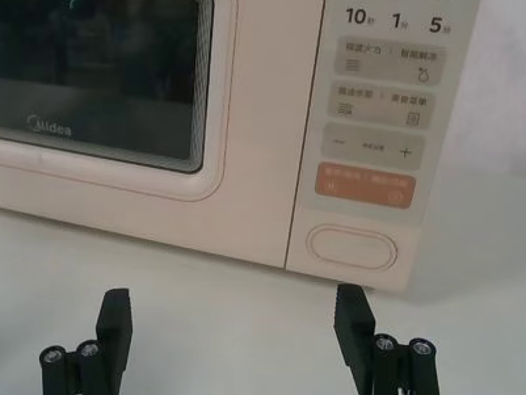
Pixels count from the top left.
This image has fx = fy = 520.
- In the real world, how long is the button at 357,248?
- 5.6 cm
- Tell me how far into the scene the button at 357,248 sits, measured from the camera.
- 33.6 cm
